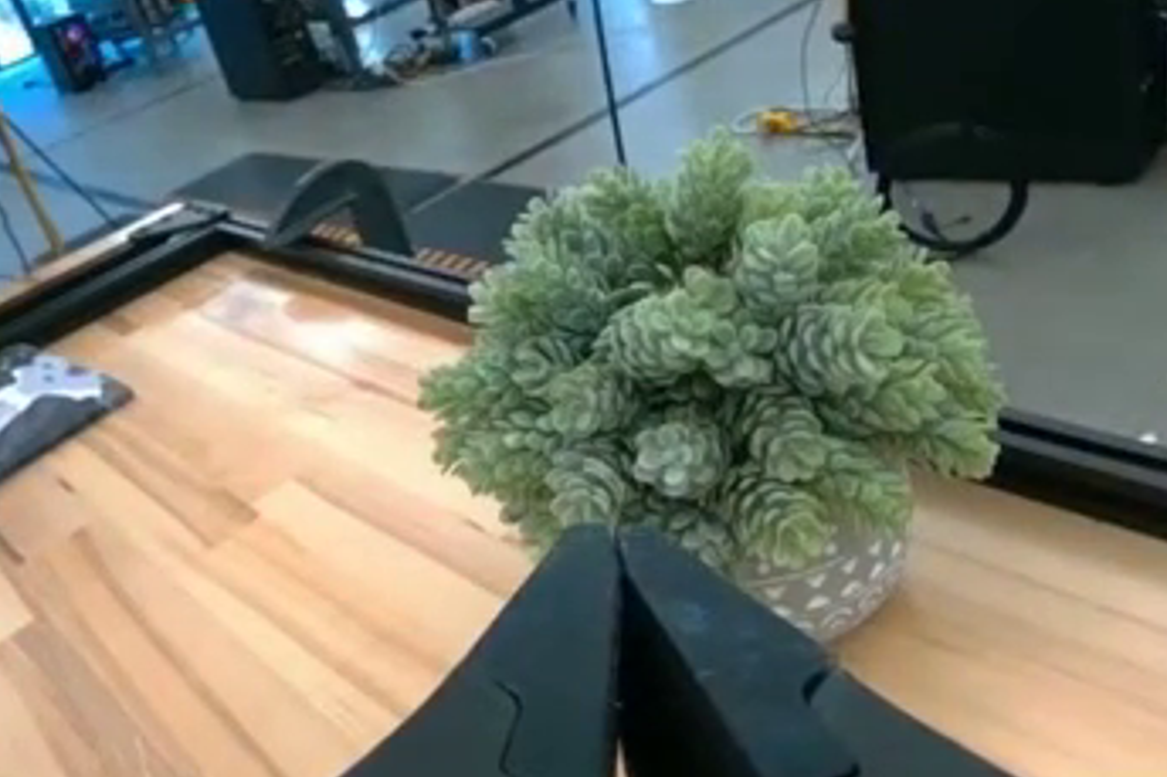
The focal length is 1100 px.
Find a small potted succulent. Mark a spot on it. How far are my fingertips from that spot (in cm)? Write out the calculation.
Where the fingertips would meet: pixel (625, 564), depth ≈ 10.9 cm
Small potted succulent: pixel (717, 374), depth ≈ 26.0 cm
Forward = object depth − fingertip depth = 26.0 − 10.9 = 15.1 cm
Right of the fingertips ≈ 3.7 cm
Down from the fingertips ≈ -1.9 cm
Straight-line distance = √(forward² + right² + down²) = √(15.1² + 3.7² + (-1.9)²) = 15.7 cm
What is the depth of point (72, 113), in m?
5.497
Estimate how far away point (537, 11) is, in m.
4.950
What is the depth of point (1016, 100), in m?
2.272
